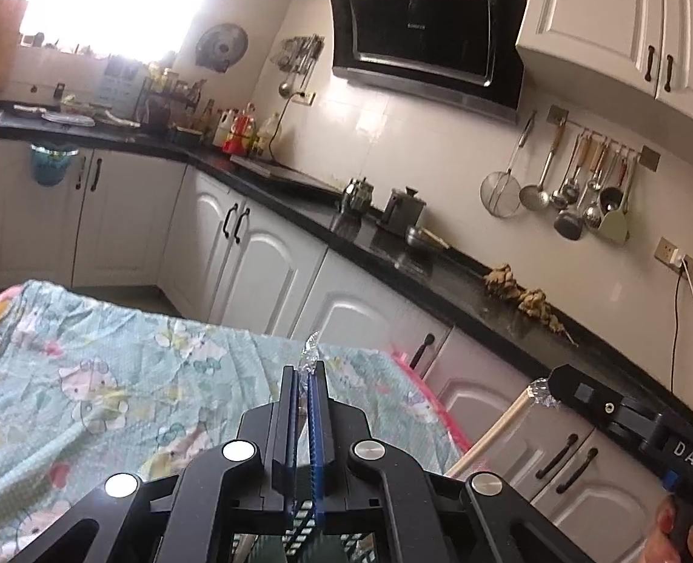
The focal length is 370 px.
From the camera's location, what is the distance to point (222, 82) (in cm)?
177.8

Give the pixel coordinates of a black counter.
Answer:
[419, 262]

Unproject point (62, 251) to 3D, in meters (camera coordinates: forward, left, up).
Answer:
(1.129, 1.079, 0.125)

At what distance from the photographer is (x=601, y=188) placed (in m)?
0.980

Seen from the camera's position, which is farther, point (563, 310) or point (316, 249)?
point (563, 310)

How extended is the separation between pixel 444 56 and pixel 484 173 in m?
0.460

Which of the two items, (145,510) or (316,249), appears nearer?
(145,510)

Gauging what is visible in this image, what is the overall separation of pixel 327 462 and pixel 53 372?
1.516 ft

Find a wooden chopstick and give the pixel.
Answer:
(499,425)

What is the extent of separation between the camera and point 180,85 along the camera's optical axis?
1.580 m

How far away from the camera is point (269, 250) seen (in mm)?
1118

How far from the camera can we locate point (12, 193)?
86.9cm

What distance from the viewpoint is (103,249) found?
4.176 feet

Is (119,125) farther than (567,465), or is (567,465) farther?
(119,125)

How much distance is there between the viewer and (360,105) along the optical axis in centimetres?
157.3

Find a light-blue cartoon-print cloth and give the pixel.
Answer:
(74, 390)

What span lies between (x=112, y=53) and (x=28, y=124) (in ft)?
2.417

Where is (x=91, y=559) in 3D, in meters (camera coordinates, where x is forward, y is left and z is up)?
(0.038, 0.040, -0.046)

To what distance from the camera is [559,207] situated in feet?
3.619

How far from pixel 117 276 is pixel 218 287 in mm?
530
